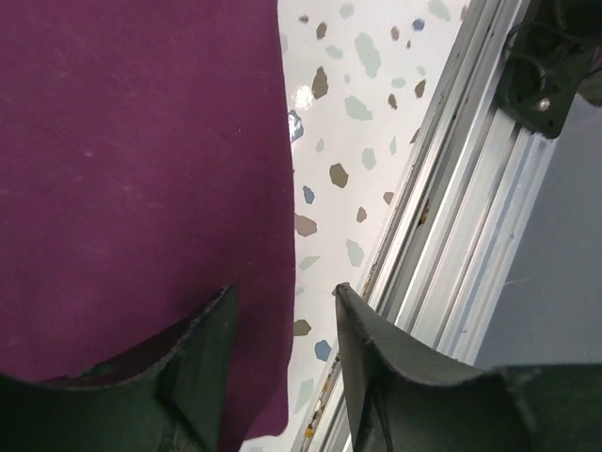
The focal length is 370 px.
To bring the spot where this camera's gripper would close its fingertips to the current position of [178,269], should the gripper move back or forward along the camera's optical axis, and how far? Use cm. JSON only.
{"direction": "forward", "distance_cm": 3.5}

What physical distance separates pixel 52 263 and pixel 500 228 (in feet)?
0.986

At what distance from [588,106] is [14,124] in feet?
1.344

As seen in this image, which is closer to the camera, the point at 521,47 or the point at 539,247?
the point at 521,47

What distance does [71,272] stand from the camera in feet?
0.539

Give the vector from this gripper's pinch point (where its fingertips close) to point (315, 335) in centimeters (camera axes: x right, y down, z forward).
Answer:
(1.4, 4.6, 9.3)

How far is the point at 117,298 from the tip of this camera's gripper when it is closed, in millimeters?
86

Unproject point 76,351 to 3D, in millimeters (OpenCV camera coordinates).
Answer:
(-106, 56, 167)

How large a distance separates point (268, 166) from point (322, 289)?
0.091 metres

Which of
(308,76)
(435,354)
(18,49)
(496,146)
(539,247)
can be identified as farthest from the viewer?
(539,247)

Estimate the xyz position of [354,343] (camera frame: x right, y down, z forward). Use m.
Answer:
(0.013, 0.031, 0.099)

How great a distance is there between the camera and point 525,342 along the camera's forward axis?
0.318m

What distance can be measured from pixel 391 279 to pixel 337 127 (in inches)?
4.44

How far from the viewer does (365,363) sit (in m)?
0.084

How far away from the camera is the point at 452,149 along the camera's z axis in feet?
0.904

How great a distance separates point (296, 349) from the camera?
0.238 m

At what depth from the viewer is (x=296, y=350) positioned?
0.238 meters

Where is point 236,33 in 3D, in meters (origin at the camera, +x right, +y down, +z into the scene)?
(-0.035, -0.096, 0.178)

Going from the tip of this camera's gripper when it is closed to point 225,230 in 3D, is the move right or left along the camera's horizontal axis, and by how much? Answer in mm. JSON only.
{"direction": "left", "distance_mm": 34}

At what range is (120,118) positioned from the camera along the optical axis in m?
0.167

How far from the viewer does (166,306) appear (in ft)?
0.600

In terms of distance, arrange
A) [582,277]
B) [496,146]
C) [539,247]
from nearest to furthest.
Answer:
[496,146], [539,247], [582,277]

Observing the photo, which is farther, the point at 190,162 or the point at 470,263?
the point at 470,263

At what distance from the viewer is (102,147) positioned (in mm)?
165

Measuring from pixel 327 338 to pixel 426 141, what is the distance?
157mm

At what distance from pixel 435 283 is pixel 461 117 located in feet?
0.419

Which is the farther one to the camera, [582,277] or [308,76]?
[582,277]
